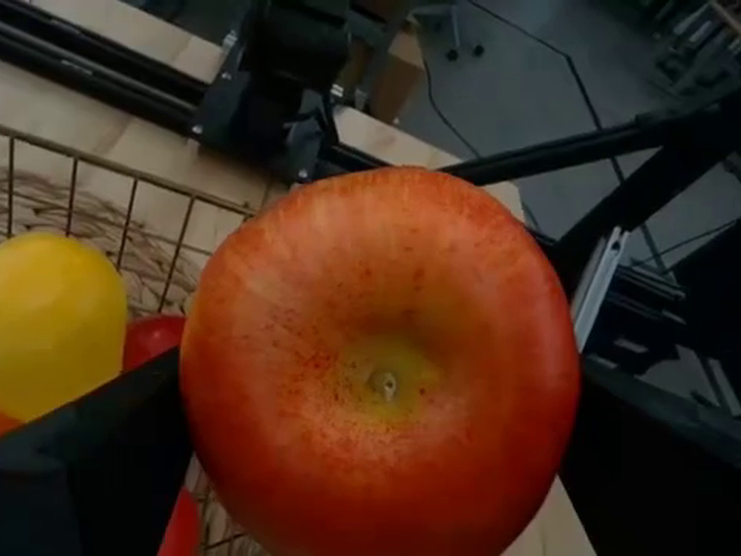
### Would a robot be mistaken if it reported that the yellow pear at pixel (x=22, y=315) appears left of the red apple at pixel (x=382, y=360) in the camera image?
no

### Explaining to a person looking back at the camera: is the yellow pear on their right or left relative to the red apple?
right

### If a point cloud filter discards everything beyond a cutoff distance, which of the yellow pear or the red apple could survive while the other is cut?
the red apple

